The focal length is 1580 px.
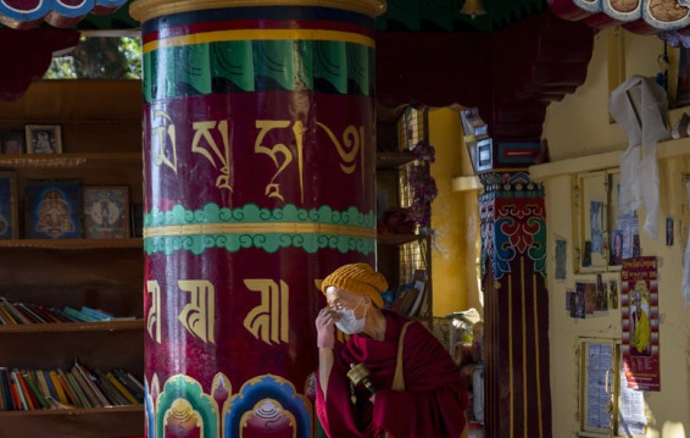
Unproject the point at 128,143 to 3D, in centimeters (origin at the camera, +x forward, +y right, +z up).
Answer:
(930, -128, 45)

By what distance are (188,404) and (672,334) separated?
2.93 metres

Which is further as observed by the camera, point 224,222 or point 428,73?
point 428,73

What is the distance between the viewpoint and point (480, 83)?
29.3 feet

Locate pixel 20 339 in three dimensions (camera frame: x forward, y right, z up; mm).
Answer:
(9102, -1884, -700)

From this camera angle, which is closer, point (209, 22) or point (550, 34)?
point (209, 22)

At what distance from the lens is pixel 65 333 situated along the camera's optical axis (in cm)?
918

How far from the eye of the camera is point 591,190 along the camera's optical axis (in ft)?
28.4

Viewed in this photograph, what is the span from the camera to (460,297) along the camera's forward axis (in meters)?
10.7

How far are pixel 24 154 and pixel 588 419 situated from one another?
11.4 ft

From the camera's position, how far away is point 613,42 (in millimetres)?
8349

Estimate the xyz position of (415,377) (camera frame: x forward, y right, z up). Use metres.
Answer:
(5.92, 0.26, -0.60)

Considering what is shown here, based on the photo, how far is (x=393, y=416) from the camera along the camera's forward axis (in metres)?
5.82

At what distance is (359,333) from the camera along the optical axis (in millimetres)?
5924

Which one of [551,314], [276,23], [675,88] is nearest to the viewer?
[276,23]

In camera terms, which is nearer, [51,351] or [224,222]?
[224,222]

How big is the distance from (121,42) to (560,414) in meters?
8.16

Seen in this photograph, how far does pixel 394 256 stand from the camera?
9724 millimetres

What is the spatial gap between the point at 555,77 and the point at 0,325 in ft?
11.0

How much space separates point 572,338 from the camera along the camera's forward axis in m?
8.87

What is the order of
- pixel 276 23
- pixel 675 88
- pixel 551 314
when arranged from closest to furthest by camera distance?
pixel 276 23 → pixel 675 88 → pixel 551 314

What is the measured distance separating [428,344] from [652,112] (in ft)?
7.82

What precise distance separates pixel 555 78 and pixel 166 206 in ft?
10.8
